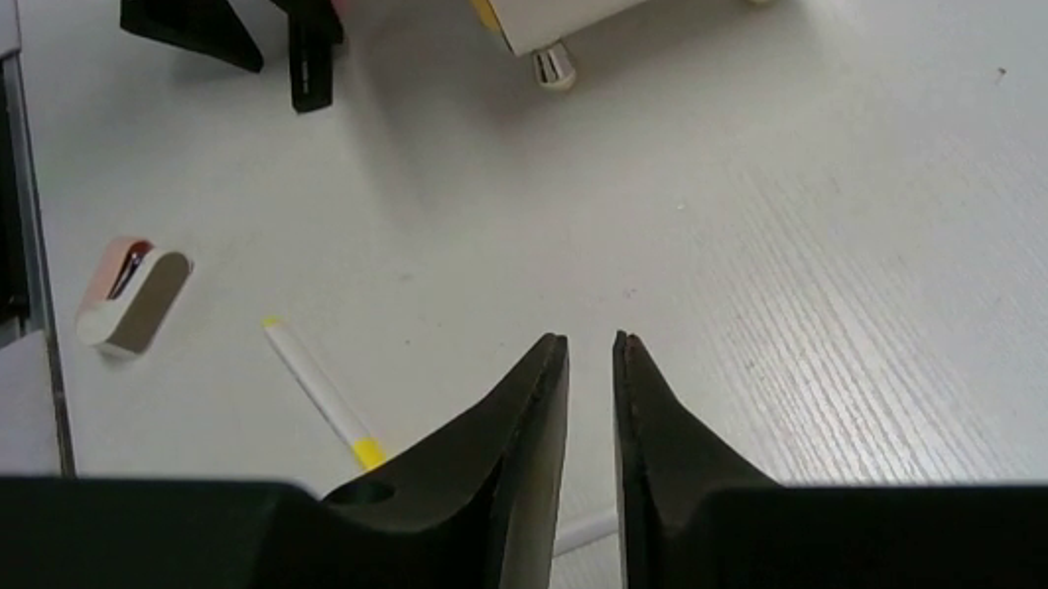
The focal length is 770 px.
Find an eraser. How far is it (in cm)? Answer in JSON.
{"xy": [136, 292], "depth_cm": 41.3}
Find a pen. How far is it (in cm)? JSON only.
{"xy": [324, 392], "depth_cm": 39.6}
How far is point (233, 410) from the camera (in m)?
0.404
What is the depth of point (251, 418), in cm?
40.0
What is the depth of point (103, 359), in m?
0.431
